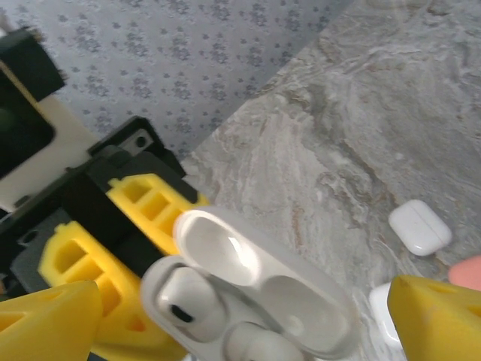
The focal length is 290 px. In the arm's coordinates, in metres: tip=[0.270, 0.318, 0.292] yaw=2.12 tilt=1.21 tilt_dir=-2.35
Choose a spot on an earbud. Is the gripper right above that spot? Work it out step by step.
Earbud: pixel (188, 300)
Where the gripper would land: (244, 292)
Gap right in the picture: about -0.008 m
Gap up in the picture: about -0.006 m
Picture right, in the arm's axes = (cos(yaw), sin(yaw)) = (cos(2.12), sin(2.12)) = (-0.522, 0.853)
Picture up, in the arm's axes = (-sin(yaw), cos(yaw)) = (-0.853, -0.522)
Move = gap right * picture right + gap up * picture up = -0.008 * (-0.522, 0.853) + (-0.006) * (-0.853, -0.522) = (0.009, -0.004) m
Target = tip + move = (0.270, 0.318) + (0.009, -0.004) = (0.279, 0.314) m
Distance to move = sqrt(0.009^2 + (-0.004)^2) = 0.010 m
Lined up (within 0.02 m)? 0.010 < 0.02, so yes
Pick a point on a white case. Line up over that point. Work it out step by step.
White case: pixel (267, 287)
Where the gripper would land: (244, 292)
Gap right in the picture: about 0.012 m
Gap up in the picture: about -0.003 m
Picture right, in the arm's axes = (cos(yaw), sin(yaw)) = (cos(2.12), sin(2.12)) = (-0.522, 0.853)
Picture up, in the arm's axes = (-sin(yaw), cos(yaw)) = (-0.853, -0.522)
Move = gap right * picture right + gap up * picture up = 0.012 * (-0.522, 0.853) + (-0.003) * (-0.853, -0.522) = (-0.004, 0.012) m
Target = tip + move = (0.270, 0.318) + (-0.004, 0.012) = (0.266, 0.330) m
Distance to move = sqrt((-0.004)^2 + 0.012^2) = 0.013 m
Lined up before moving (within 0.02 m)? 0.013 < 0.02, so yes
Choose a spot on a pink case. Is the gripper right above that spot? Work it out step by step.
Pink case: pixel (464, 274)
Where the gripper would land: (244, 292)
Gap right in the picture: about 0.079 m
Gap up in the picture: about 0.071 m
Picture right, in the arm's axes = (cos(yaw), sin(yaw)) = (cos(2.12), sin(2.12)) = (-0.522, 0.853)
Picture up, in the arm's axes = (-sin(yaw), cos(yaw)) = (-0.853, -0.522)
Move = gap right * picture right + gap up * picture up = 0.079 * (-0.522, 0.853) + 0.071 * (-0.853, -0.522) = (-0.102, 0.030) m
Target = tip + move = (0.270, 0.318) + (-0.102, 0.030) = (0.168, 0.348) m
Distance to move = sqrt((-0.102)^2 + 0.030^2) = 0.106 m
Lined up (within 0.02 m)? 0.106 >= 0.02, so no
